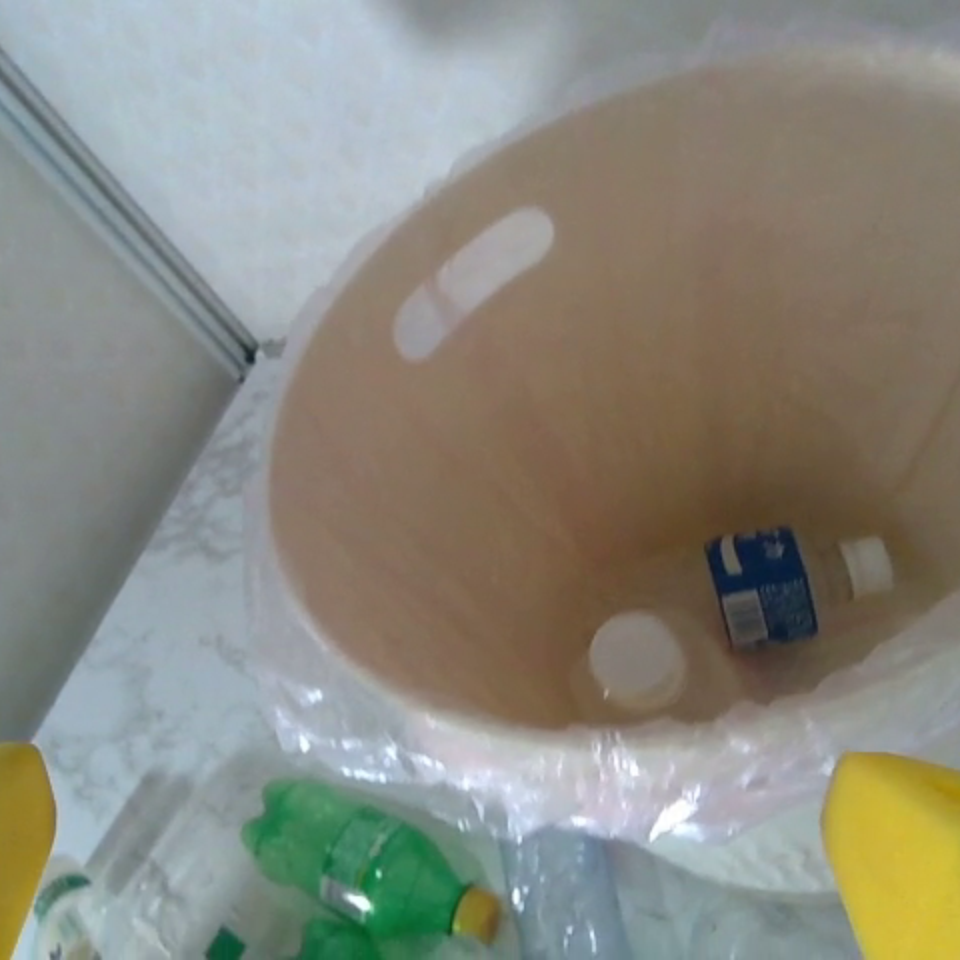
### To put the white cap at (637,655) on the opposite side of the bottle at (325,845) in the camera's view, should it be moved left or right?
left

### Suppose the picture is drawn on a screen starting at its bottom row. Which shows up first, the white cap at (637,655) or the bottle at (325,845)?
the bottle

### If you tore the picture into two strips with a vertical tear separating the bottle at (325,845) from the white cap at (637,655), which strip would the bottle at (325,845) be on, the left or right strip?
left

### If y coordinates were measured upward from the bottom edge of the photo, which of the white cap at (637,655) or the bottle at (325,845) would have the larger y?
the white cap

